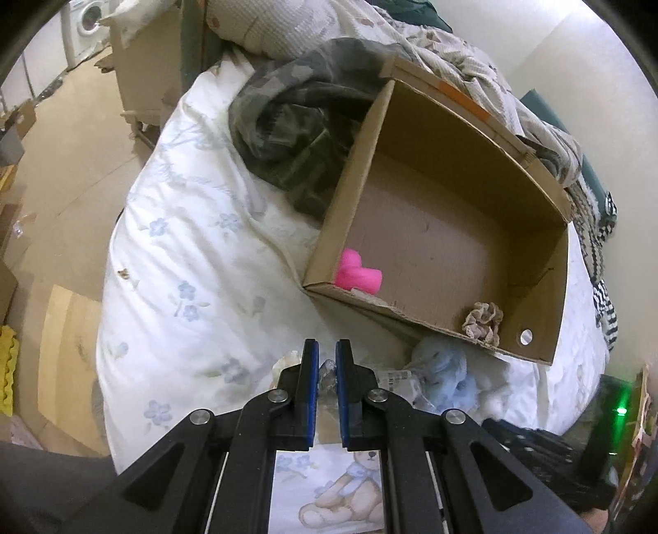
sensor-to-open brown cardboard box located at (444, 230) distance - 27.6 centimeters
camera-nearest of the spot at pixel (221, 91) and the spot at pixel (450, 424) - The spot at pixel (450, 424)
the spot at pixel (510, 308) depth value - 28.4 centimeters
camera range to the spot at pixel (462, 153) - 21.0 centimeters
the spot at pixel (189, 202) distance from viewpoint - 21.0 centimeters
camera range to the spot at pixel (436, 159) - 23.8 centimeters
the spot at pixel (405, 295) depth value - 25.3 centimeters
